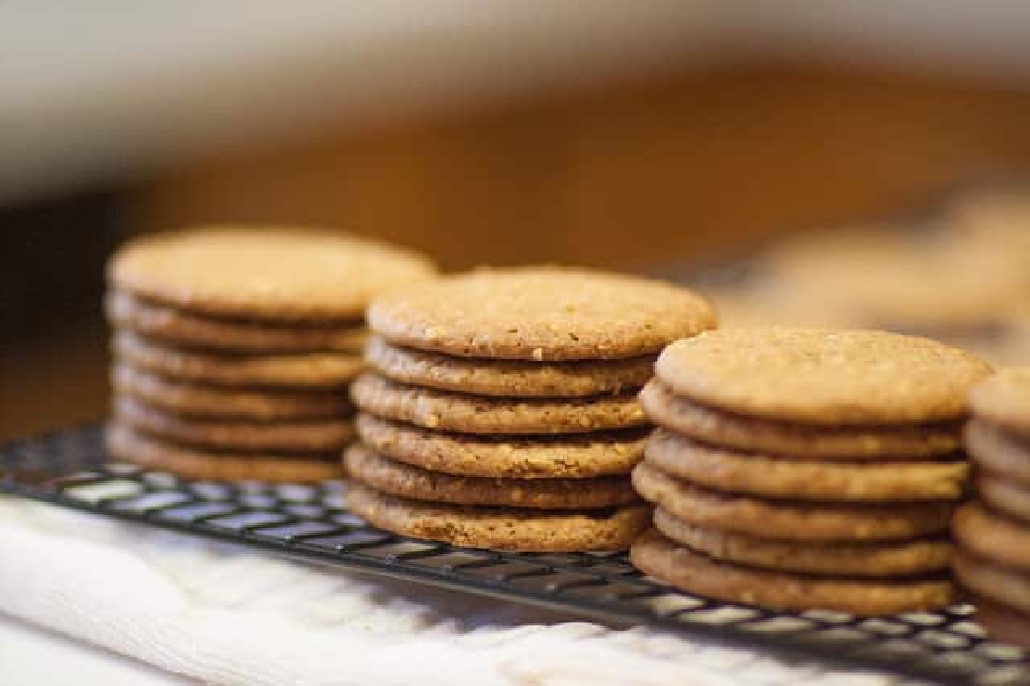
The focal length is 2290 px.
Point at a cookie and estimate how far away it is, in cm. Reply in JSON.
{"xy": [541, 314], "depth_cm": 46.1}
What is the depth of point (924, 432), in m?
0.414
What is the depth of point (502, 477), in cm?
45.5
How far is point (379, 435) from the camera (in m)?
0.470
